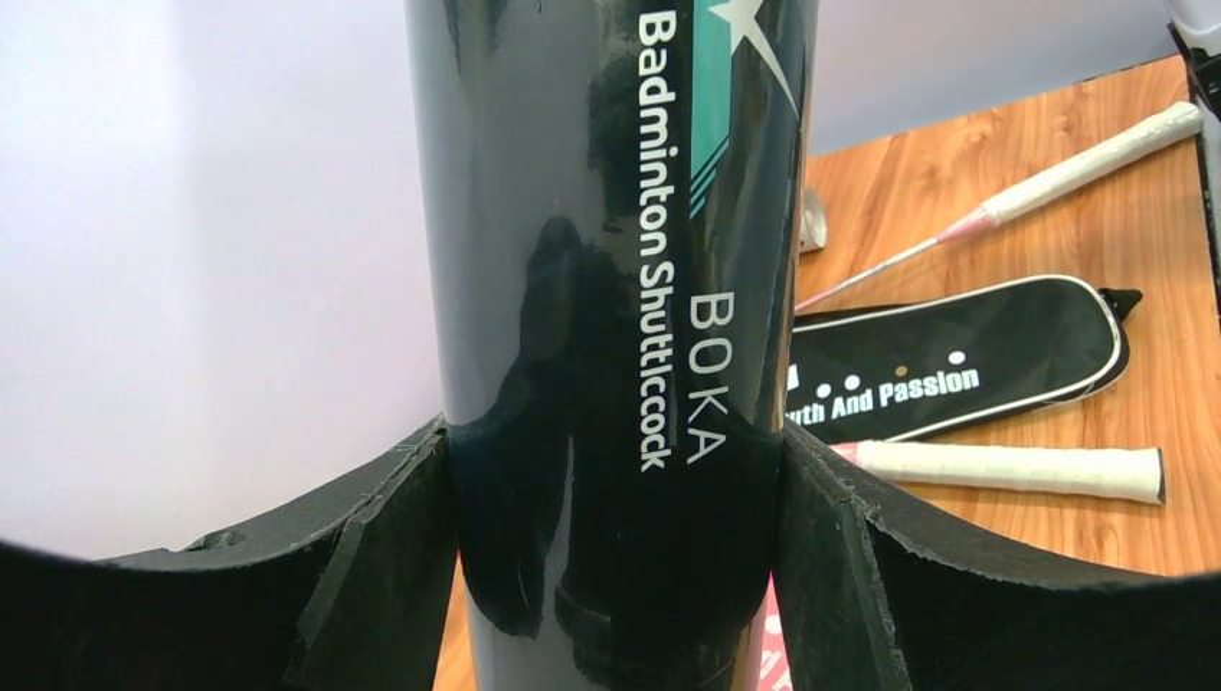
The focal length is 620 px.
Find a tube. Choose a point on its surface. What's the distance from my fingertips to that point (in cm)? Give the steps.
Where the fingertips would meet: pixel (616, 425), depth ≈ 14.9 cm
Tube: pixel (612, 111), depth ≈ 8.3 cm
Forward = object depth − fingertip depth = 8.3 − 14.9 = -6.6 cm
Right of the fingertips ≈ 0.0 cm
Down from the fingertips ≈ -5.0 cm
Distance = √(forward² + right² + down²) = √((-6.6)² + 0.0² + (-5.0)²) = 8.3 cm
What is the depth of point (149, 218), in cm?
58.6
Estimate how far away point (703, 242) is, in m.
0.091
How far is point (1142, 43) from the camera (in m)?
0.632
